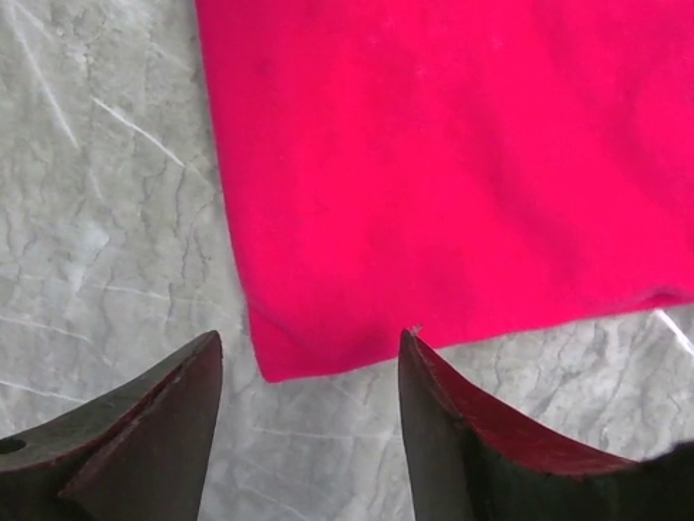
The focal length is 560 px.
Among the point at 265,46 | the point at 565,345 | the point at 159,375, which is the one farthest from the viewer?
the point at 565,345

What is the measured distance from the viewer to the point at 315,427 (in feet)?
0.63

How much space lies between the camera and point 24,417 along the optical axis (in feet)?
0.59

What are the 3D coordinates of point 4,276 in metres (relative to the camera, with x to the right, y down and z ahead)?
(-0.106, 0.005, 0.169)

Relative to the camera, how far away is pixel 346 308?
0.554 feet

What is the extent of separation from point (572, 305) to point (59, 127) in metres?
0.16

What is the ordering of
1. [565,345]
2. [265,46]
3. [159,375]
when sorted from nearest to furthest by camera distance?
[159,375]
[265,46]
[565,345]

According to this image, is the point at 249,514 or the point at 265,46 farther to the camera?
the point at 249,514

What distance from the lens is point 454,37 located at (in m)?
0.16

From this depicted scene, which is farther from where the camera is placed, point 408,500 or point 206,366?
point 408,500

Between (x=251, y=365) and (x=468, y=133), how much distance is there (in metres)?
0.10

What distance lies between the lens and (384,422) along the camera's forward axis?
0.642 feet

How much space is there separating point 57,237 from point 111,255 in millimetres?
17

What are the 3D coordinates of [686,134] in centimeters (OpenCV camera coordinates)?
(10.1, -3.7, 17.0)

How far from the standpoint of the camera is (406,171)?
163mm

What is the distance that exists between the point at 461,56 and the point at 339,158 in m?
0.04

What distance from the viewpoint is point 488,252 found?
0.17 meters

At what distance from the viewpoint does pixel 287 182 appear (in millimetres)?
160

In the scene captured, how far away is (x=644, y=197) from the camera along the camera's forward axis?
17.4 centimetres

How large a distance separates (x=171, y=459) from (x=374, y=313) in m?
0.08

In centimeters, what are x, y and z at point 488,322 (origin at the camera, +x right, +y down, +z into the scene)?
(4.3, 1.9, 17.3)

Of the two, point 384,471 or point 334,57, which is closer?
point 334,57

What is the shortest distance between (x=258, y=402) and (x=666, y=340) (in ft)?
0.48
